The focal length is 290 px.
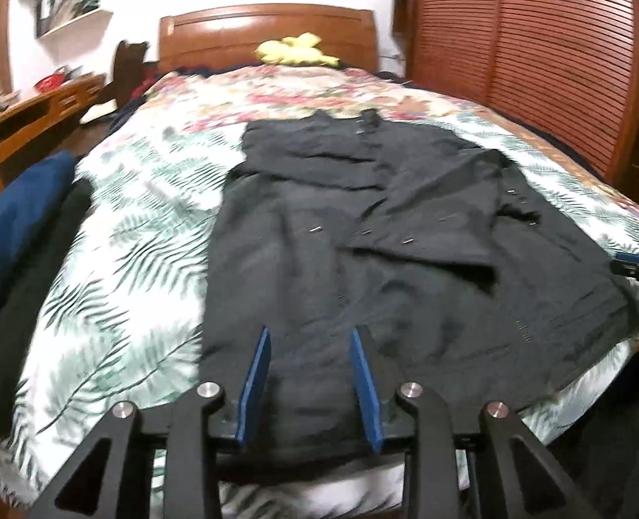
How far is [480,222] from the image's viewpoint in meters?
0.269

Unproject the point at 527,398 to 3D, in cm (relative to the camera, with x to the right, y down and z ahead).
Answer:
(14.5, 9.6, 14.9)

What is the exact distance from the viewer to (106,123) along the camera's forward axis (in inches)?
40.83

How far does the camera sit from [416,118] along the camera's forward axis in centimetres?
76.3

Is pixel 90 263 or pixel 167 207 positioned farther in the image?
pixel 167 207

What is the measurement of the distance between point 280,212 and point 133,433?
26.7cm

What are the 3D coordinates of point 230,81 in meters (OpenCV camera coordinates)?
(-0.444, -0.904, 1.242)

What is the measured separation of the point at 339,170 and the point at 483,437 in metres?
0.394

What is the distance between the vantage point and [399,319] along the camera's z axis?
0.184 metres

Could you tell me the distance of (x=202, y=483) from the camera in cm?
4.3

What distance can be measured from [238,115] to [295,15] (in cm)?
134.0

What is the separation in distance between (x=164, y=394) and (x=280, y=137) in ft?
1.449

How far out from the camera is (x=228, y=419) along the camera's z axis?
6.6 centimetres

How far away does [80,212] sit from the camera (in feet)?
0.938

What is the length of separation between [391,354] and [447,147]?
1.657ft

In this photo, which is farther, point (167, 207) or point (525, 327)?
point (167, 207)

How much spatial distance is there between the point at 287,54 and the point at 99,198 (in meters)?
1.506

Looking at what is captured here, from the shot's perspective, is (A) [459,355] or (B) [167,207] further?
(B) [167,207]

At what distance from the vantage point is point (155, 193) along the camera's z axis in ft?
1.144

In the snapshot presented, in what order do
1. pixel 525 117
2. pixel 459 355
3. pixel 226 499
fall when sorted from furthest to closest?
pixel 525 117 → pixel 459 355 → pixel 226 499

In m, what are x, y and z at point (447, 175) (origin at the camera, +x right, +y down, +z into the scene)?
(0.166, -0.108, 0.344)

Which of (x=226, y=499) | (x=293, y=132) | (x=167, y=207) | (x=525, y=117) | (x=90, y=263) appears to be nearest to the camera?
(x=226, y=499)

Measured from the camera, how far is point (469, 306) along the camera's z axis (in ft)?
0.658
